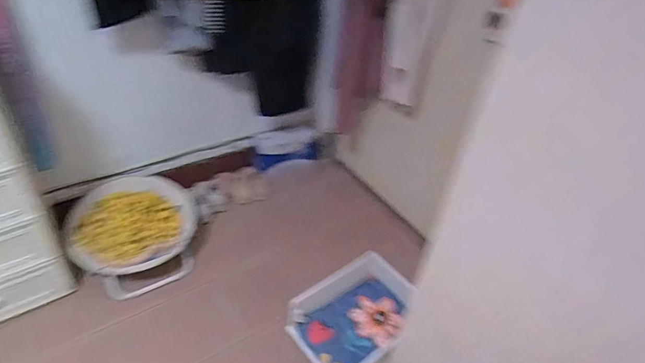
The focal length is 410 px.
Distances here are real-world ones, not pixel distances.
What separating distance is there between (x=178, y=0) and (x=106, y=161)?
0.696 meters

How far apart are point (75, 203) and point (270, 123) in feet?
2.987

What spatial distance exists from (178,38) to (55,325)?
1.126 meters

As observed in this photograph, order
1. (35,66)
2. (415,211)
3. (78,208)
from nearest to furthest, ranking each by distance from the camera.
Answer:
(35,66), (78,208), (415,211)

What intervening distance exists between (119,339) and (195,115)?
0.937 meters

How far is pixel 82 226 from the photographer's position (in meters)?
1.603

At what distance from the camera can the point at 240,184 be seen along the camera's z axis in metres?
1.966

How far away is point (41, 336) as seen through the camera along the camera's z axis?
1430 millimetres

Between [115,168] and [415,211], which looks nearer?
[115,168]

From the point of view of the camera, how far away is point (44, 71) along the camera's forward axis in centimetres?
135.4

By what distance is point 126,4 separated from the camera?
1.323m

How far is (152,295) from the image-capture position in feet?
5.158

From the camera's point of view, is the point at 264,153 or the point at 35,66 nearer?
the point at 35,66

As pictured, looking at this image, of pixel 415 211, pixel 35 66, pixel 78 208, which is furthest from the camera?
pixel 415 211

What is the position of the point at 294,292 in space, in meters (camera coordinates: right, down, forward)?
(-0.114, 0.456, 1.674)

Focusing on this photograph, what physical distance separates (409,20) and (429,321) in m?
1.005

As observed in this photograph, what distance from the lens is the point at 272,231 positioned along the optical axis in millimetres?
1868

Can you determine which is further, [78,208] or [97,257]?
[78,208]

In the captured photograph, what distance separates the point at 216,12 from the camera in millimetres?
1457

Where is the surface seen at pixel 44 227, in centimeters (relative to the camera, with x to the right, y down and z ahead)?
(-92.1, 15.3, 133.2)

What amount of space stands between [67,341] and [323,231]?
3.559 ft

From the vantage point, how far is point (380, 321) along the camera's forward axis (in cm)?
147.3

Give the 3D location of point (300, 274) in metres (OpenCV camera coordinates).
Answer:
(-0.093, 0.396, 1.732)
